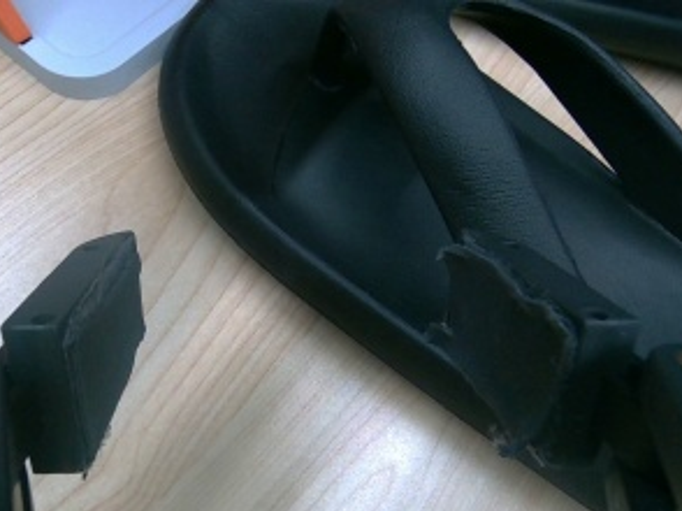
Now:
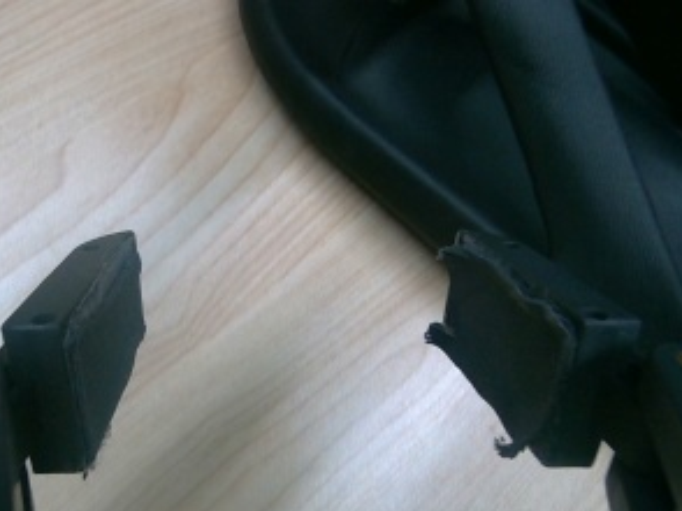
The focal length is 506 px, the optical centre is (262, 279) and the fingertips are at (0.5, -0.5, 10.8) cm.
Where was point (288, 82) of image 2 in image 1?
[217, 202]
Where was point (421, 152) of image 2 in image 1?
[363, 270]
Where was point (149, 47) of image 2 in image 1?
[70, 167]
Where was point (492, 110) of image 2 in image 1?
[424, 212]
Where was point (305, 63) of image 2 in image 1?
[232, 182]
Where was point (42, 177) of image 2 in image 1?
out of view
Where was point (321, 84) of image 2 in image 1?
[251, 203]
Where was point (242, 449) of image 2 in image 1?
out of view
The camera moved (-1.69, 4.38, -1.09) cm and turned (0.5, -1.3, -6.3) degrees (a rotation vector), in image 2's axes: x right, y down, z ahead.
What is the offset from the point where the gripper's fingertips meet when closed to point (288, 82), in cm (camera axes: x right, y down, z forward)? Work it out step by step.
Same point in image 1: (217, 202)
Lens distortion: small
Corrected for the turn = (217, 202) rotated by (-0.5, 1.3, 6.3) degrees = (237, 203)
Disparity in y = 203 - 82 = 121 px
Pixels from centre = 203 - 279 = -76 px
Depth = (focal length * move down - pixels from centre * move ahead) / disparity = (506 * 4.38 - (-76) * (-1.09)) / 121 = (2216.28 - 82.84) / 121 = 2133.44 / 121 = 17.6 cm
Right of the camera = (x - centre x) * depth / focal length = (288 - 262) * 17.6 / 506 = 0.9 cm
Down from the camera = (y - centre y) * depth / focal length = (82 - 279) * 17.6 / 506 = -6.9 cm
Offset = (right, down, depth) - fingertips = (0.9, -6.9, 17.6) - (0.5, -0.5, 10.8) = (0.4, -6.4, 6.8) cm
Between the fingers? no
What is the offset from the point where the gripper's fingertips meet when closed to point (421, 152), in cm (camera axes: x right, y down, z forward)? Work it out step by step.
Same point in image 1: (363, 270)
Lens distortion: small
Corrected for the turn = (363, 270) rotated by (-0.5, 1.3, 6.3) degrees = (375, 286)
Disparity in y = 286 - 152 = 134 px
Pixels from centre = 286 - 279 = 7 px
Depth = (focal length * move down - pixels from centre * move ahead) / disparity = (506 * 4.38 - 7 * (-1.09)) / 134 = (2216.28 - (-7.63)) / 134 = 2223.91 / 134 = 16.6 cm
Right of the camera = (x - centre x) * depth / focal length = (421 - 262) * 16.6 / 506 = 5.2 cm
Down from the camera = (y - centre y) * depth / focal length = (152 - 279) * 16.6 / 506 = -4.2 cm
Offset = (right, down, depth) - fingertips = (5.2, -4.2, 16.6) - (0.5, -0.5, 10.8) = (4.7, -3.7, 5.8) cm
Between the fingers? no
